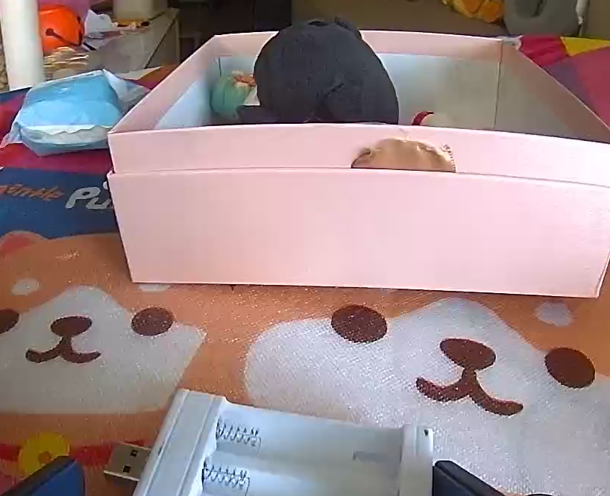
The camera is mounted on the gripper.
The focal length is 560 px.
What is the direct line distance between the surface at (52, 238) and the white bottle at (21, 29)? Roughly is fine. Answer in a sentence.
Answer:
Taking depth into account, the surface at (52, 238) and the white bottle at (21, 29) are 67 cm apart.
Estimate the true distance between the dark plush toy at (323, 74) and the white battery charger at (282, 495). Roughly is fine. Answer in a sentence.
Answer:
Measured in 3D, the distance from the dark plush toy at (323, 74) to the white battery charger at (282, 495) is 19 cm.
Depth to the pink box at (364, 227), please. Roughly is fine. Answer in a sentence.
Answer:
From where the picture was taken, the pink box at (364, 227) is about 20 cm away.
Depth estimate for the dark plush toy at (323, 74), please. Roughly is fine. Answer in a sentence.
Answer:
In camera coordinates, the dark plush toy at (323, 74) has a depth of 26 cm.
